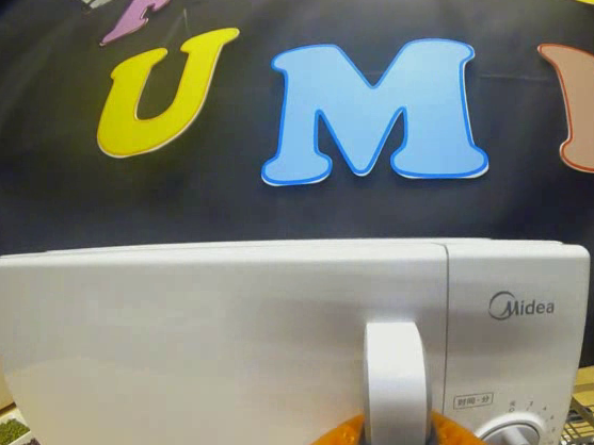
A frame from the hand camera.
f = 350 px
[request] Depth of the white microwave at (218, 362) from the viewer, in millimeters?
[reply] 135 millimeters
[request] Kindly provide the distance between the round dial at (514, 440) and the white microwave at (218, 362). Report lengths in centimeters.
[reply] 14.0 centimeters
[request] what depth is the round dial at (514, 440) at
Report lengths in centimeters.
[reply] 10.3 centimeters
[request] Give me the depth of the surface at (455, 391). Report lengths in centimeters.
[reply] 11.8 centimeters
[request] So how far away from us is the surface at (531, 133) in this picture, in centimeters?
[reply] 44.1 centimeters
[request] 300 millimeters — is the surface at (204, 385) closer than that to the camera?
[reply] Yes
